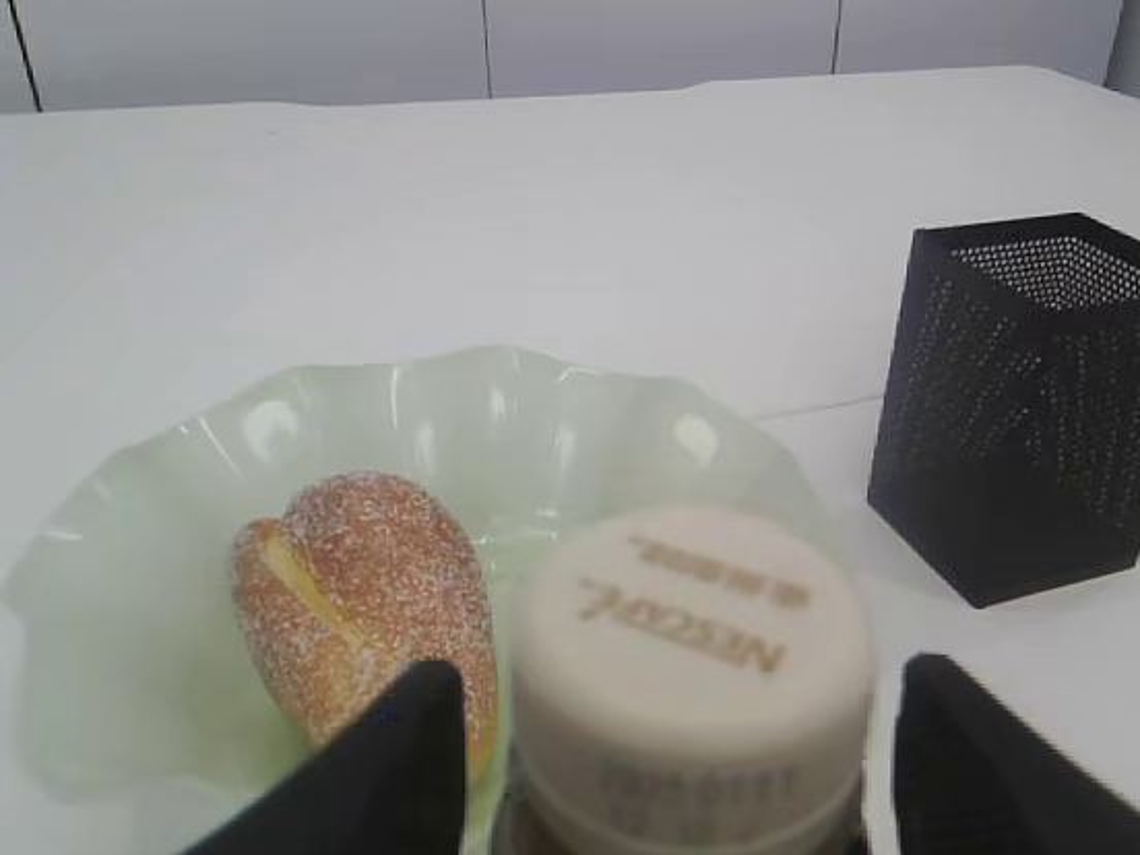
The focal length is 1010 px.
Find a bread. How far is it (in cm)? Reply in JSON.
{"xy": [360, 602], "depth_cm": 24.9}
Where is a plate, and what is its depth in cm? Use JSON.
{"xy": [515, 432], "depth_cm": 36.6}
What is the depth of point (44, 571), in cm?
26.4
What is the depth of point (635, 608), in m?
0.085
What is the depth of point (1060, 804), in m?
0.085
